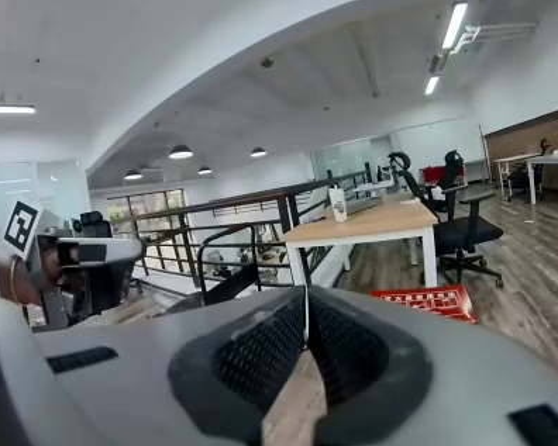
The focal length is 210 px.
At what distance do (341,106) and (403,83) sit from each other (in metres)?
2.046

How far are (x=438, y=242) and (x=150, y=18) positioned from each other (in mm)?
3493

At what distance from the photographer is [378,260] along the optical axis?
2.274 meters

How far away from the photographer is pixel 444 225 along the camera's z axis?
1473 mm

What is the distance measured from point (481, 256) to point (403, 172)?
1.150m

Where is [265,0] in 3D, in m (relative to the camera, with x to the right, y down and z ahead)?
(-0.173, -1.723, 1.138)

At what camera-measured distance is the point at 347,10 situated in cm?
94.7

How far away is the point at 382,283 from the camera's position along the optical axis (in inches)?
71.45

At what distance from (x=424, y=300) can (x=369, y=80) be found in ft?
18.739

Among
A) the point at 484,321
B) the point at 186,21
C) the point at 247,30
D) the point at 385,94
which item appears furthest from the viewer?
the point at 385,94

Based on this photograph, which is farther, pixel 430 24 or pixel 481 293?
pixel 430 24

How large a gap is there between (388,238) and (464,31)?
3616 millimetres

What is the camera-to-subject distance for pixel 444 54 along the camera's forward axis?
2.248 meters

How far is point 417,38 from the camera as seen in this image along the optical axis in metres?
2.571

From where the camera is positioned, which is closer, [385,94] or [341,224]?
[341,224]

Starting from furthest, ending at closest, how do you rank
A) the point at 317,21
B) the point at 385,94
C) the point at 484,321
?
the point at 385,94
the point at 317,21
the point at 484,321

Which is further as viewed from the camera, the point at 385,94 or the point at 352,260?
the point at 385,94

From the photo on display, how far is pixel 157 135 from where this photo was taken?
513.3cm

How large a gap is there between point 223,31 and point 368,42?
3.083m

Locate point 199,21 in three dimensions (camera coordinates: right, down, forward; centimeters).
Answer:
(-84.8, -186.8, 146.0)

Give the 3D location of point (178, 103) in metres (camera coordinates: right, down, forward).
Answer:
(-1.169, -1.283, 2.065)

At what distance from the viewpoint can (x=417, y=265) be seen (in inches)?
74.74

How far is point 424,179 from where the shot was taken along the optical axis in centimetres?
508.8
